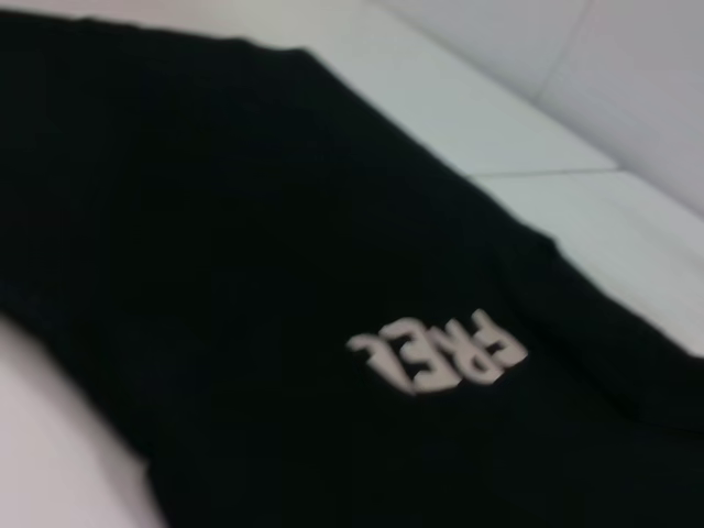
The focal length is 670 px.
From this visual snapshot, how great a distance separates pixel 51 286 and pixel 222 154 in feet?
0.718

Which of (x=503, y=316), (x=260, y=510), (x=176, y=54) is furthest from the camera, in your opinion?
(x=176, y=54)

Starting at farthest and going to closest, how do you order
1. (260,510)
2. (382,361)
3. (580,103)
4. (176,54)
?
(580,103)
(176,54)
(382,361)
(260,510)

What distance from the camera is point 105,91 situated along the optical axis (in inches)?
21.08

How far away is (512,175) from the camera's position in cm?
76.7

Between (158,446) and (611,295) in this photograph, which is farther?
(611,295)

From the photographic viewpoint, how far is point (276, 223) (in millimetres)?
476

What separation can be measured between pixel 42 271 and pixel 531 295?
0.354 meters

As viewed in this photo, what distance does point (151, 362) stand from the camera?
32.4cm

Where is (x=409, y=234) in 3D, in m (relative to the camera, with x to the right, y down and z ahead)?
(0.053, -0.027, 0.541)

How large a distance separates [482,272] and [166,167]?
25.5 centimetres

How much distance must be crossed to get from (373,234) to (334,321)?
0.418ft

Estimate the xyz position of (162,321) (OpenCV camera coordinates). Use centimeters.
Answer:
(-9.5, 2.8, 34.9)

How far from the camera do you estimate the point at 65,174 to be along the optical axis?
423mm

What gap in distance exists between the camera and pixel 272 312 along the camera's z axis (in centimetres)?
39.0

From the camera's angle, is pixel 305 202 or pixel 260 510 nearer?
pixel 260 510

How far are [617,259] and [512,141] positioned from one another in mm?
257

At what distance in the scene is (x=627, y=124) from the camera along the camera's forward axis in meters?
1.000

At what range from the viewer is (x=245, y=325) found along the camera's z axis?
373 mm

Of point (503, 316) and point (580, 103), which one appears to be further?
point (580, 103)

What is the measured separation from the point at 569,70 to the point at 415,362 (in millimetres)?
793

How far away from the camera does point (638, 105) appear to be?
0.985 m

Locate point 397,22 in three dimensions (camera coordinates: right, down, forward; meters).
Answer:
(0.094, -0.435, 1.193)
